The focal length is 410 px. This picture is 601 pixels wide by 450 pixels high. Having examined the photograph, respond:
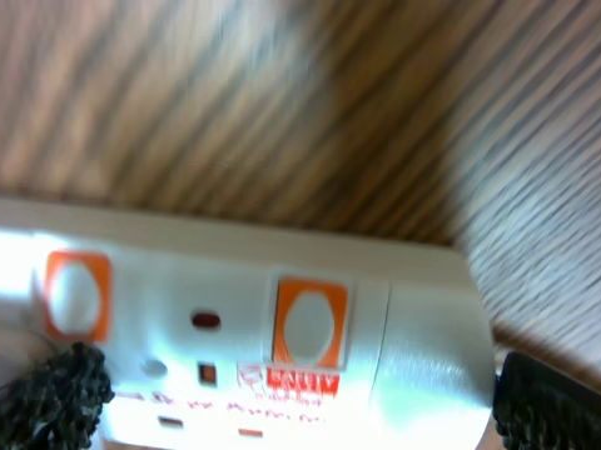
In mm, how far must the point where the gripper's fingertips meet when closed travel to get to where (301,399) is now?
11

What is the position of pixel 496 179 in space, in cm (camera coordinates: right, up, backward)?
(4.7, 1.1, -9.7)

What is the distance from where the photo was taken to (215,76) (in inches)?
3.55

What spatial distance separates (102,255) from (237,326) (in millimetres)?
34

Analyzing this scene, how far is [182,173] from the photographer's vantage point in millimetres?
102

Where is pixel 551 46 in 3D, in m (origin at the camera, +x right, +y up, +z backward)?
(0.052, 0.037, -0.083)

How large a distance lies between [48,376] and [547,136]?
115 millimetres

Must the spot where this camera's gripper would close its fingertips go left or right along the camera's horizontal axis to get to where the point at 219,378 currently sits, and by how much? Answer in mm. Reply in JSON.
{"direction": "left", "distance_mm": 21}

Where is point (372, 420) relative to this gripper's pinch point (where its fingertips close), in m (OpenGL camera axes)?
(0.017, -0.015, -0.008)

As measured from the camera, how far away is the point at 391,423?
102mm

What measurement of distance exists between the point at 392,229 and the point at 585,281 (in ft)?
0.183

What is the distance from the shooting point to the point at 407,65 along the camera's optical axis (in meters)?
0.086

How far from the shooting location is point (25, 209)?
101 mm

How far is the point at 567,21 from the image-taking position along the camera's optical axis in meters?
0.080

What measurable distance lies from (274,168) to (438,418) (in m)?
0.074

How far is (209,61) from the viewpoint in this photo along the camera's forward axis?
0.089 metres

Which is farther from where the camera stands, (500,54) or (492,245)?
(492,245)

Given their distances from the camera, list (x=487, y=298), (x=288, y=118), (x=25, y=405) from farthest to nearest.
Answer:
(x=487, y=298) > (x=288, y=118) > (x=25, y=405)

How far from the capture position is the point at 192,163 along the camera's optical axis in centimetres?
10.0

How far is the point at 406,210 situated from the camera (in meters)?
0.102

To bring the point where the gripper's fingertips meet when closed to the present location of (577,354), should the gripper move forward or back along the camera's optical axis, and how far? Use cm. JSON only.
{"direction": "forward", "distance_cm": 2.7}

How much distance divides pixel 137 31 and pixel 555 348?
0.141 meters

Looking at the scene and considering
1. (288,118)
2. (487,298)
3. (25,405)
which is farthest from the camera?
(487,298)

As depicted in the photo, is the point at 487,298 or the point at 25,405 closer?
the point at 25,405

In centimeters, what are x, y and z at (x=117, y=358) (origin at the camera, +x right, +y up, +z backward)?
(-4.4, -3.2, -9.8)

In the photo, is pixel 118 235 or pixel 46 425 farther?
pixel 118 235

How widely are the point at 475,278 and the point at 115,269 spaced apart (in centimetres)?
9.1
